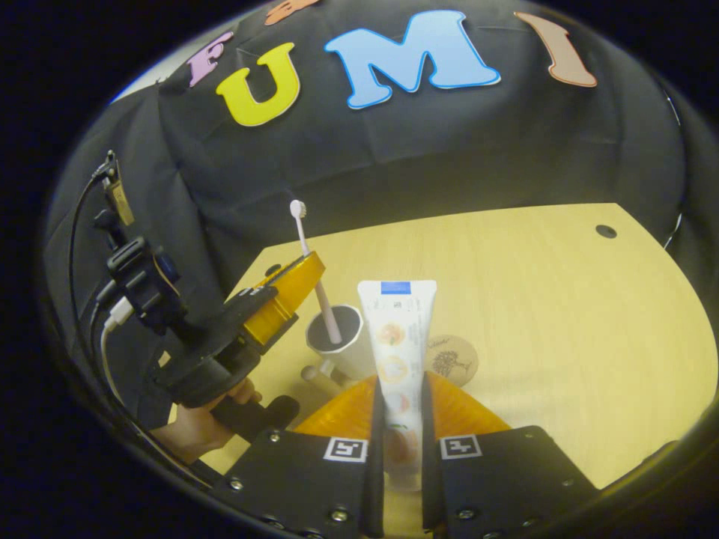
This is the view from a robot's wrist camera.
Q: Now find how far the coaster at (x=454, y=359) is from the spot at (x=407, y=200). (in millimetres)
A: About 459 mm.
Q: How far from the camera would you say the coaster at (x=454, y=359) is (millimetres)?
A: About 282 mm.
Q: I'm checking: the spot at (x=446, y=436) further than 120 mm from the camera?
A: Nope.
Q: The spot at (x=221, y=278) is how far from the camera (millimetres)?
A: About 996 mm.
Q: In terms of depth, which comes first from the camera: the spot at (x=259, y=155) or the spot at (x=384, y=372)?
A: The spot at (x=384, y=372).
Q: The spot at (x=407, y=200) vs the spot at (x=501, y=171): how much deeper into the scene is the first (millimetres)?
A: About 150 mm.
